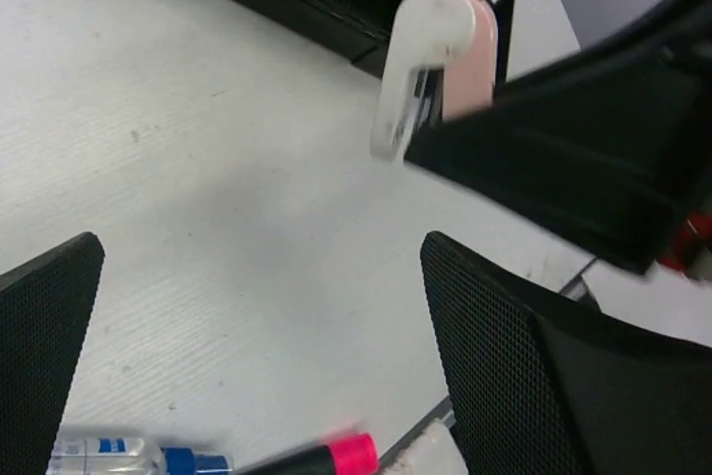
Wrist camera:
If the pink-tipped highlighter @ (297, 474) were slid straight toward the small blue-capped bottle @ (132, 464), would it move right or left across the image? Answer in JSON. -> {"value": "left"}
If they were exactly equal in size, which would fill more of the frame: the pink-tipped highlighter @ (297, 474) or the eraser @ (447, 58)? Answer in JSON. -> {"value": "the eraser"}
Moving from the small blue-capped bottle @ (132, 464) to the eraser @ (447, 58), does the horizontal pixel coordinate increase? Answer in JSON. -> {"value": "yes"}
If this image were spun half a turn, would the gripper appear right of the eraser @ (447, 58)? Answer in JSON. -> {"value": "yes"}
If you slide a card upward over the picture from the bottom, which of the small blue-capped bottle @ (132, 464) or the eraser @ (447, 58) disappears sooner? Answer in JSON. -> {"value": "the small blue-capped bottle"}
Suppose the pink-tipped highlighter @ (297, 474) were placed in the eraser @ (447, 58)'s spot. Would it appear smaller in the camera image than it does now? Answer in JSON. -> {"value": "no"}
